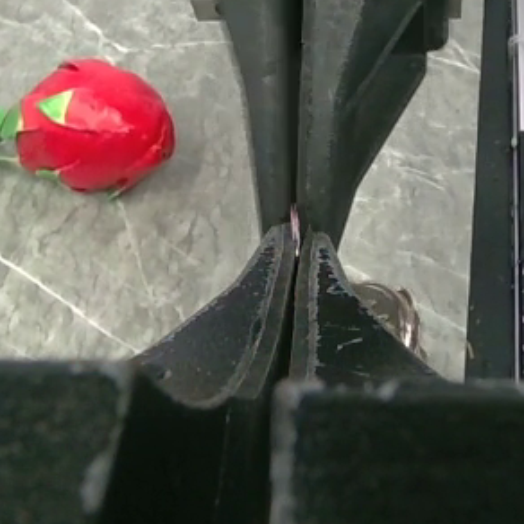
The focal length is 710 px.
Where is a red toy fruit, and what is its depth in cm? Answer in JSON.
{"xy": [92, 128], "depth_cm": 46.3}
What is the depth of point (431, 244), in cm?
50.9
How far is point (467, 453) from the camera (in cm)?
3.2
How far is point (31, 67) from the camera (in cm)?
61.7
